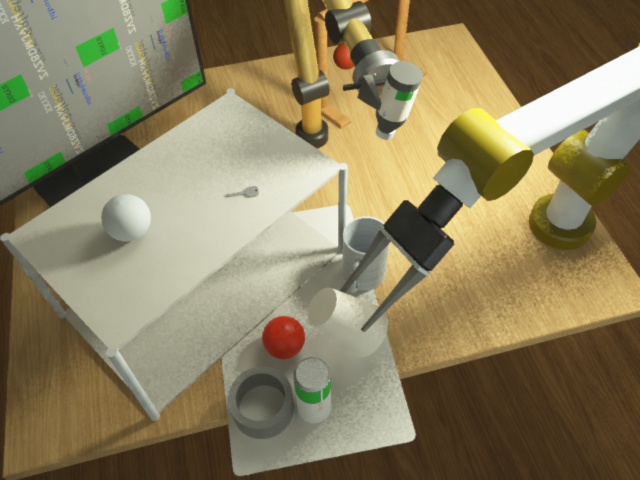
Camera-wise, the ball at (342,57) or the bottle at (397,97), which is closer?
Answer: bottle
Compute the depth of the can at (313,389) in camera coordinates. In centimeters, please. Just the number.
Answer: 83.3
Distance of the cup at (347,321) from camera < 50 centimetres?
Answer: no
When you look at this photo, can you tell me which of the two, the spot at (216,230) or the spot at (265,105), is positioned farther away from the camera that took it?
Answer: spot at (265,105)
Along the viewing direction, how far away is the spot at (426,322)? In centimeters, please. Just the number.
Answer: 104.4
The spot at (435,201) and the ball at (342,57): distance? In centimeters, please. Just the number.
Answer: 57.6
